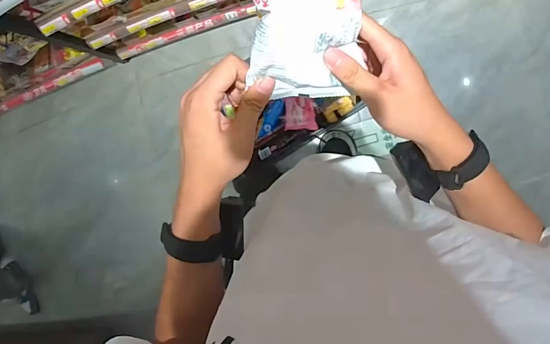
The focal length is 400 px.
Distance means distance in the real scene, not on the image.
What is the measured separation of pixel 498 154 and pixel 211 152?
4.859 feet

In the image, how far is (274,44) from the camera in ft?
1.032

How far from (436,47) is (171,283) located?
4.568 feet

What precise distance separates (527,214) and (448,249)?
13.1 centimetres

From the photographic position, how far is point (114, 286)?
1.698 m

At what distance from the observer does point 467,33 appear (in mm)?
1388

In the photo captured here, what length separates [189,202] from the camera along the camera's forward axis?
0.378m

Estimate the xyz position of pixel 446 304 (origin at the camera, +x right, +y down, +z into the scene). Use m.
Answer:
(0.118, 0.095, 0.251)

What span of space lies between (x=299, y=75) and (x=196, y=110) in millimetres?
97

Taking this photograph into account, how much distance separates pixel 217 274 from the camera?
1.369 ft

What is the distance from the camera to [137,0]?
110.0 centimetres

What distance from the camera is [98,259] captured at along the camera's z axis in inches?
66.88

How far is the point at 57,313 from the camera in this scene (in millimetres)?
1716

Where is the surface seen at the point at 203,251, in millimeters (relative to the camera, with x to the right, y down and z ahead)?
(-74, 82, 401)

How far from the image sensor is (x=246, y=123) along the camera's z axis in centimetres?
35.9

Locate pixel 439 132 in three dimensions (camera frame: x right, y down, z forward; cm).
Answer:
(15.0, -3.5, 34.1)

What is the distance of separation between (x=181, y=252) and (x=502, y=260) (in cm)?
29.8

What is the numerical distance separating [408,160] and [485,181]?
0.288ft
